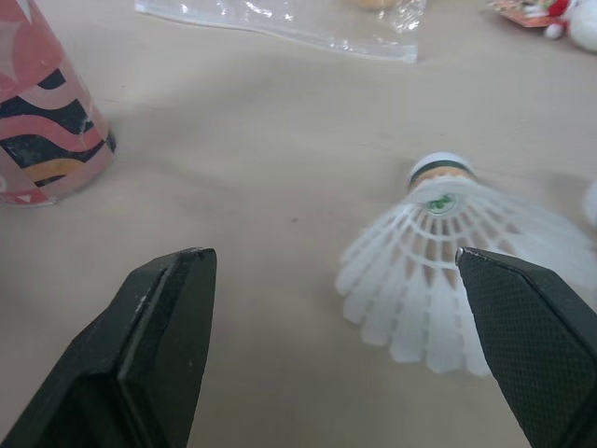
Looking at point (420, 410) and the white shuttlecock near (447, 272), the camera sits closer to point (420, 410).
